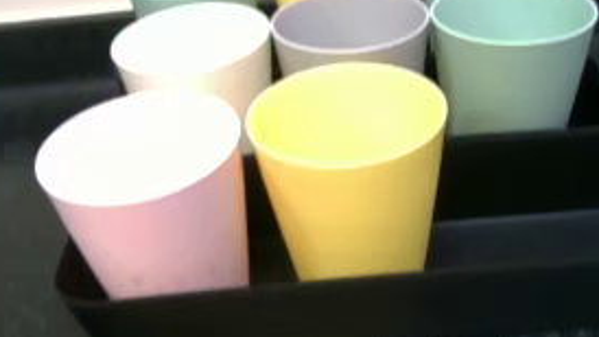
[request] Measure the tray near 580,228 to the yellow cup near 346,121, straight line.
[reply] approx. 122mm
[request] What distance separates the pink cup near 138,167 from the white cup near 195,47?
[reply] approx. 93mm
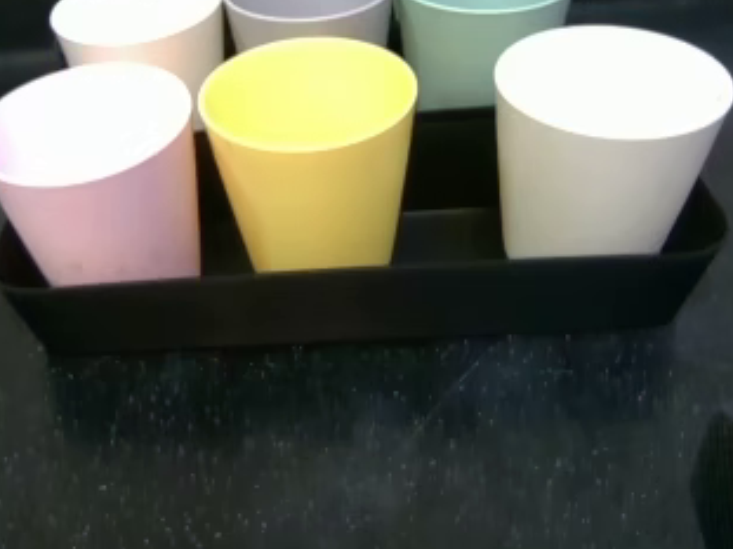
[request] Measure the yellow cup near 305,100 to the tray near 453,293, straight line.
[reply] approx. 92mm
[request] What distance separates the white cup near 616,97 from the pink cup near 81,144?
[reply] approx. 195mm
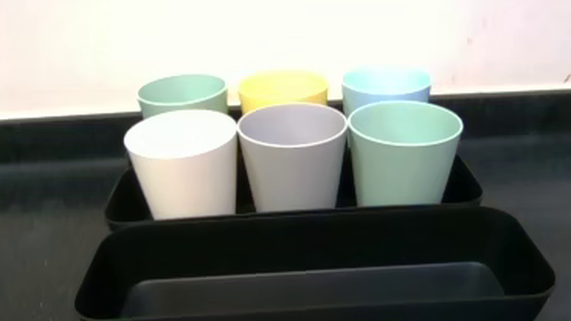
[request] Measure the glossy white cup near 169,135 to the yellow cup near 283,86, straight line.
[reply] approx. 124mm
